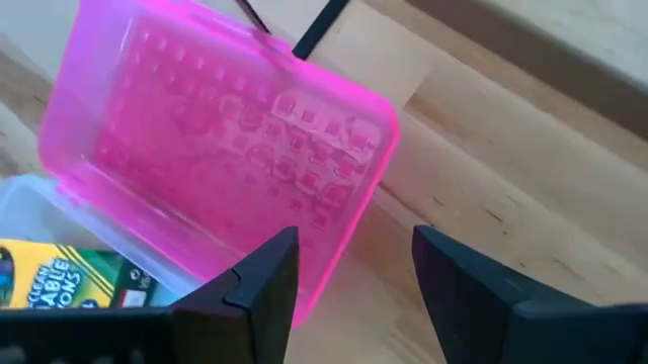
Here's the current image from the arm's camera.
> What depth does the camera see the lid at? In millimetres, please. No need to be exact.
roughly 221 millimeters
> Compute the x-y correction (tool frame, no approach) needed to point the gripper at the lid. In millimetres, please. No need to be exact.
left by 85 millimeters, then up by 1 millimeter
